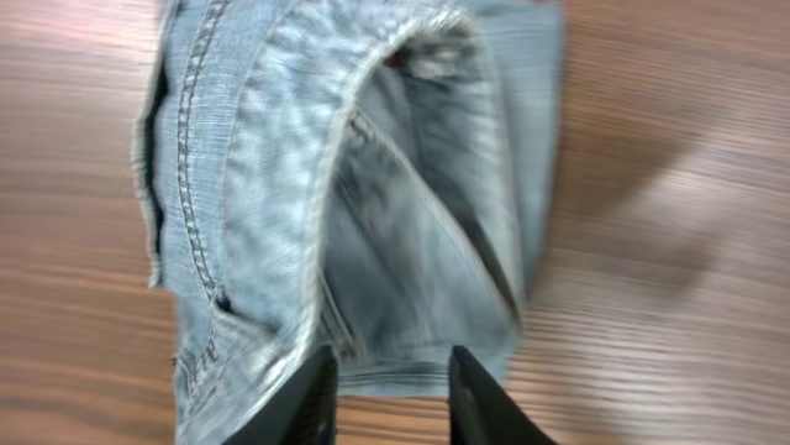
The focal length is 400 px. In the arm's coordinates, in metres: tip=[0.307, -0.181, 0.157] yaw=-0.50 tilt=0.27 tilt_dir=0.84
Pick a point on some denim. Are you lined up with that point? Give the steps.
Denim: at (399, 119)
Where the gripper would land: (378, 226)
Offset right in the picture ≈ 0.013 m
Offset up in the picture ≈ 0.066 m
Picture right, in the arm's axes = (cos(yaw), sin(yaw)) = (cos(-0.50), sin(-0.50)) = (0.878, -0.479)
Picture up, in the arm's axes = (-sin(yaw), cos(yaw)) = (0.479, 0.878)
Move = offset right × picture right + offset up × picture up = 0.013 × (0.878, -0.479) + 0.066 × (0.479, 0.878) = (0.043, 0.052) m
Target = tip + move = (0.307, -0.181) + (0.043, 0.052) = (0.350, -0.129) m
Distance to move = √(0.043² + 0.052²) = 0.067 m
Lined up (within 0.02 m)? 0.067 ≥ 0.02, so no
